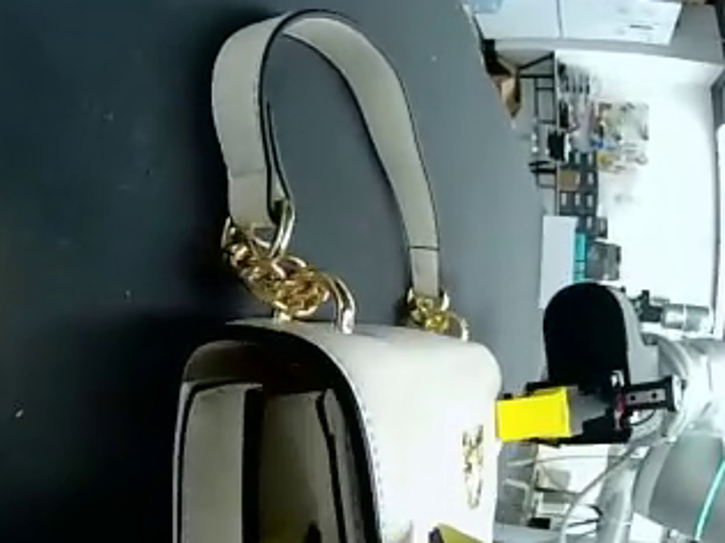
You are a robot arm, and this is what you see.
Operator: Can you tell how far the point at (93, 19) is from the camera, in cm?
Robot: About 8.4cm
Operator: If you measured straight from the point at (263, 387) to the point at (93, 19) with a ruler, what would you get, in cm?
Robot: About 9.0cm
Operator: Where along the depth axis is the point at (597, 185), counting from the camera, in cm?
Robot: About 519.2cm
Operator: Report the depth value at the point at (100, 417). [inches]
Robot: About 3.6in
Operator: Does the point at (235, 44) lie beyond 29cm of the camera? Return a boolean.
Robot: False
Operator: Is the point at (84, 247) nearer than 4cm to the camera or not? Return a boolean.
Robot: False
